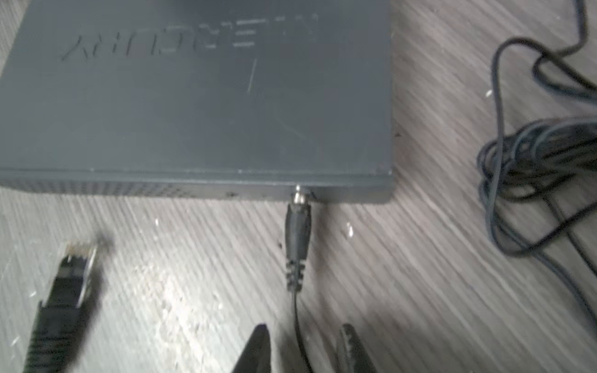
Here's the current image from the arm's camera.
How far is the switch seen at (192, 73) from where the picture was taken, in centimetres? 11.5 centimetres.
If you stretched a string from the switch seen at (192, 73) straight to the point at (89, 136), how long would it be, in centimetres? 4.4 centimetres.
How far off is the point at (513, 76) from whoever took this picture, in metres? 0.112 metres.
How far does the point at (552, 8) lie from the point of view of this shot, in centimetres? 11.4 centimetres.
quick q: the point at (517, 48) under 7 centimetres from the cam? No.
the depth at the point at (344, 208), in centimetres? 11.4 centimetres.
